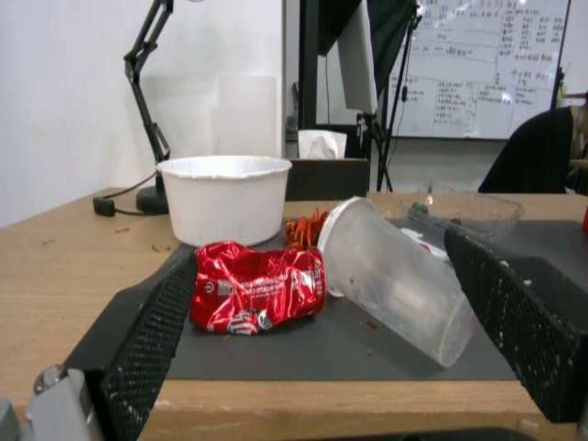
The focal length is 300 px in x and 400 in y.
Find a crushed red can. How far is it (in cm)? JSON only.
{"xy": [250, 291], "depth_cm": 28.6}
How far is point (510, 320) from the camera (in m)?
0.083
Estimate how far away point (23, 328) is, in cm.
29.5
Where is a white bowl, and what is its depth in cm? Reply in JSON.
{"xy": [223, 198], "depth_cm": 42.2}
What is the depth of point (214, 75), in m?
0.793
